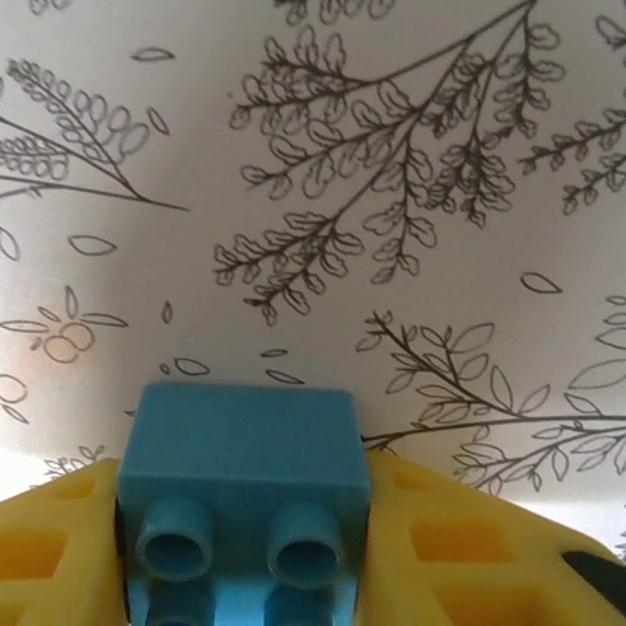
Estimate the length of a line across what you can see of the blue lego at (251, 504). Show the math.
True size ≈ 3.2 cm
Edges: (120, 504), (368, 504)
Size in the image = 368 - 120 = 248 px
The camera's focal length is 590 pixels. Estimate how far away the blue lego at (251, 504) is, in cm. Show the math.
Distance from the camera = focal length * true size / size in the image = 590 * 3.2 / 248 = 7.6 cm
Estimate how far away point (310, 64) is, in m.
0.070
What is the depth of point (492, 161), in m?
0.072
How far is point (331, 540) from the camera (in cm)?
7.2
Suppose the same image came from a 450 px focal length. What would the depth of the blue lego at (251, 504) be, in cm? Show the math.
Distance from the camera = focal length * true size / size in the image = 450 * 3.2 / 248 = 5.8 cm
